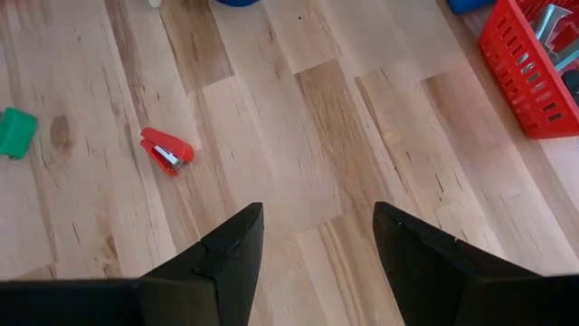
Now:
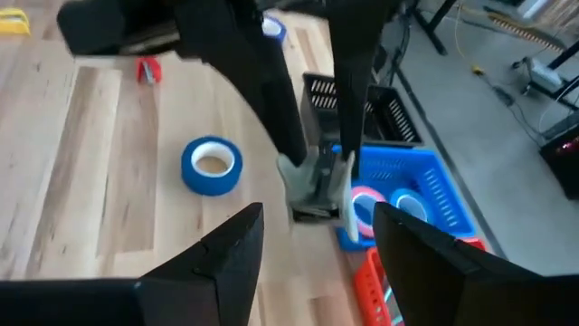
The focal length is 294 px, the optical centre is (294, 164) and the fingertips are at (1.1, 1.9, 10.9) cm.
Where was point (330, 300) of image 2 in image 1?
[449, 76]
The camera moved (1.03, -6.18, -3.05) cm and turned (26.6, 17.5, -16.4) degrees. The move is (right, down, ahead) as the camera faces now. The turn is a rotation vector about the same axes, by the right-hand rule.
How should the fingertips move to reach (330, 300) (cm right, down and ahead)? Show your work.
In image 1: (449, 76)
Lens distortion: small
Corrected for the turn = (449, 76) rotated by (-26.6, -17.5, 16.4) degrees = (345, 247)
Disparity in y = 247 − 300 = -53 px
Pixels from centre = 247 − 164 = 83 px
Depth = (focal length × move down − pixels from centre × move ahead) ÷ disparity = (294 × (-6.18) − 83 × (-3.05)) ÷ (-53) = (-1816.92 − (-253.15)) ÷ (-53) = -1563.77 ÷ (-53) = 29.5 cm
Right of the camera = (x − centre x) × depth ÷ focal length = (330 − 294) × 29.5 ÷ 294 = 3.6 cm
Down from the camera = (y − centre y) × depth ÷ focal length = (300 − 164) × 29.5 ÷ 294 = 13.6 cm
From the fingertips = (right, down, depth) − fingertips = (3.6, 13.6, 29.5) − (1.1, 1.9, 10.9) = (2.5, 11.7, 18.6) cm
Would closing now pinch that exact spot? no
